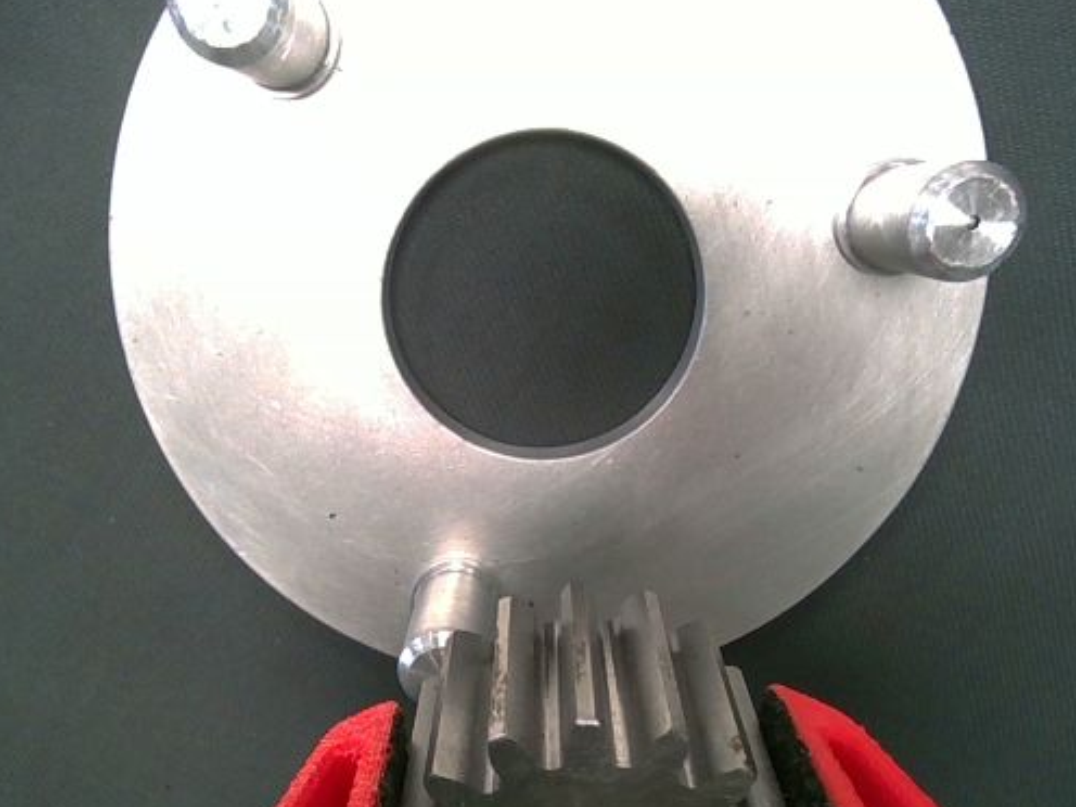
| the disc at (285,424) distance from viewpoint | 13.7 cm |
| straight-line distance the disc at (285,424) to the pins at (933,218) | 9.7 cm |
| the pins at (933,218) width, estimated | 1.4 cm |
